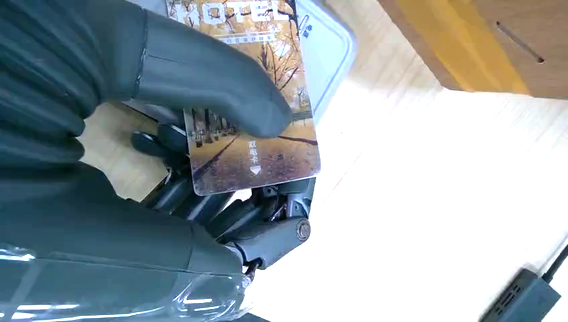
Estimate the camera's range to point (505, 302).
I'd estimate 26.0 cm.
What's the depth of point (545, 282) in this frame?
Roughly 26.2 cm.
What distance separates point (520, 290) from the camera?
25.8 cm from the camera.
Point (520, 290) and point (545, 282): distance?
Around 2.8 cm, point to point.
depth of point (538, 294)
It's about 25.9 cm away.
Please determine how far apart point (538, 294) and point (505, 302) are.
Best guess: 3.0 cm.
